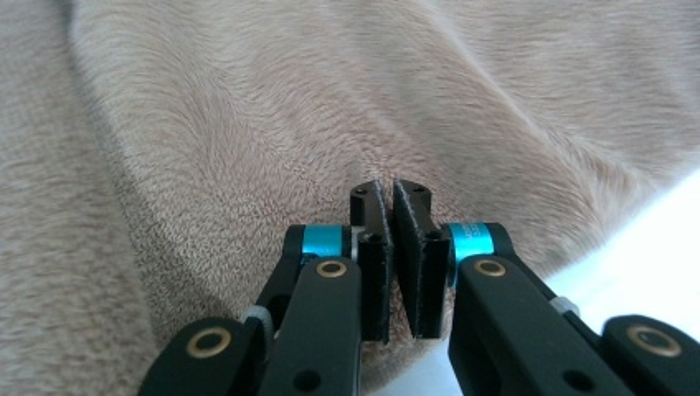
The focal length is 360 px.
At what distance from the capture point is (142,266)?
12.5cm

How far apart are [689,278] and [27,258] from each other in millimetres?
247

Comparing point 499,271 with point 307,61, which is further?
point 307,61

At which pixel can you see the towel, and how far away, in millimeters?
(248,124), 156 millimeters

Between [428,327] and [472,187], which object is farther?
[472,187]

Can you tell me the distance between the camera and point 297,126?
0.507ft

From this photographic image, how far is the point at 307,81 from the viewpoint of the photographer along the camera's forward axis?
0.16 meters

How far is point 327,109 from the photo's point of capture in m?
0.16

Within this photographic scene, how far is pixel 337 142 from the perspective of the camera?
0.15 m

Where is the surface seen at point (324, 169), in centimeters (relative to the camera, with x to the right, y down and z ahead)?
(-1.0, -1.2, 14.8)

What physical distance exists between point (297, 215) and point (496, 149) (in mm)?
84

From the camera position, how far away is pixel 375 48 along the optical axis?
6.60 inches

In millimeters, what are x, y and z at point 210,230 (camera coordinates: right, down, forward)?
(-52, 12, 133)

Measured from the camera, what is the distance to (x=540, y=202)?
0.14 metres

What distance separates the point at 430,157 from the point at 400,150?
0.042 ft

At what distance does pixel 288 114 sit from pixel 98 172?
77 millimetres

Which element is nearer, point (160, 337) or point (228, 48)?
point (160, 337)

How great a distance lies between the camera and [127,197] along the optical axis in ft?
0.44
